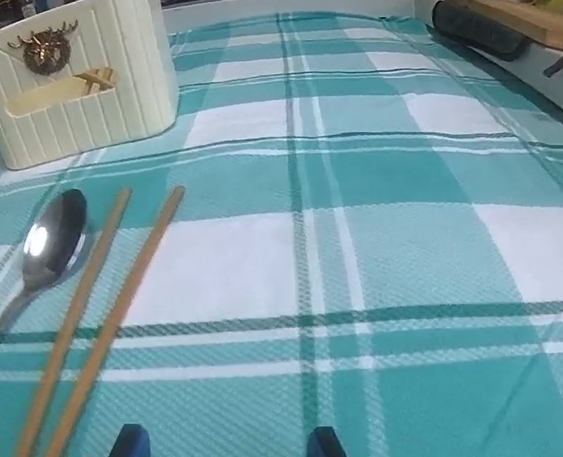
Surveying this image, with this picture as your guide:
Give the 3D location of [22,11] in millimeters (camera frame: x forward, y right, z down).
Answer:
(1026, -711, -687)

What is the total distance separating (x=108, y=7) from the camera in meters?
0.28

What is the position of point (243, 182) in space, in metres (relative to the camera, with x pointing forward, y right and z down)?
(0.268, -0.023, -0.028)

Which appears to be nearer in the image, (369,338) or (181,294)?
(369,338)

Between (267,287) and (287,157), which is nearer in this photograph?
(267,287)

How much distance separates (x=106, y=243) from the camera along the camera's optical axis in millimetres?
226

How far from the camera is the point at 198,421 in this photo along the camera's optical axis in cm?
13.8

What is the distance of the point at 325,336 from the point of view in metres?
0.17

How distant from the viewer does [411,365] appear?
15.2 centimetres

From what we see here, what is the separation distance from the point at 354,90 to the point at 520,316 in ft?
0.93

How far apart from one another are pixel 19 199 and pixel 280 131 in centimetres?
20.1

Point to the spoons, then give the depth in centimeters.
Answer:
[47, 253], 20.4 centimeters

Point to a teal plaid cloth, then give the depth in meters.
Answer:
(378, 253), 0.205 meters

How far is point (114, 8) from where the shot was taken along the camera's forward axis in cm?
28.1

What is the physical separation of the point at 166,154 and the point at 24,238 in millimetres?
118

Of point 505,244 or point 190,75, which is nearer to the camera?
point 505,244

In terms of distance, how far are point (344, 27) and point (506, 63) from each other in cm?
31.1

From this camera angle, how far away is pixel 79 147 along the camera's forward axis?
1.108 ft

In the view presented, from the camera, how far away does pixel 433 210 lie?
0.23 meters
